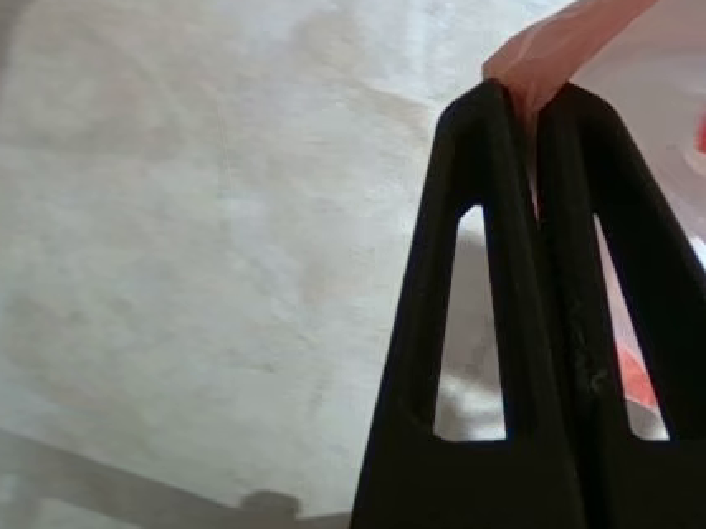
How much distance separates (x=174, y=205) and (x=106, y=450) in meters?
0.199

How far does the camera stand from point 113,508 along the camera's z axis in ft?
2.309

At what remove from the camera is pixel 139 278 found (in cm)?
57.1

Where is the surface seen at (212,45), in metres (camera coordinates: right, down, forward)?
(-0.063, -0.098, 0.481)

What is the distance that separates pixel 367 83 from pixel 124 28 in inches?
4.36

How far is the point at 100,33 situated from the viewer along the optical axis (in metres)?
0.486

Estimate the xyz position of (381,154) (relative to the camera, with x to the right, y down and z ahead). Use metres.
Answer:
(0.013, -0.051, 0.498)

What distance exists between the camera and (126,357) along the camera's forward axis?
61.3cm

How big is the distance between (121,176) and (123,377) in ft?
0.456

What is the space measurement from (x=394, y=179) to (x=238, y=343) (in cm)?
14.0

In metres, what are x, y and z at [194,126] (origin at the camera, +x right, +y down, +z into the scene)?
(-0.074, -0.066, 0.511)

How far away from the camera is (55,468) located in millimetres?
692

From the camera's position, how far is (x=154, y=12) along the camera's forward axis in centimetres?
47.5

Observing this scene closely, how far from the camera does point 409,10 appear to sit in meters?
0.450

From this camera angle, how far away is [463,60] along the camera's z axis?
1.511 ft

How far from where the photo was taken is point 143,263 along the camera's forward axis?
564mm

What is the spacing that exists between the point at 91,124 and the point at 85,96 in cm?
1.6
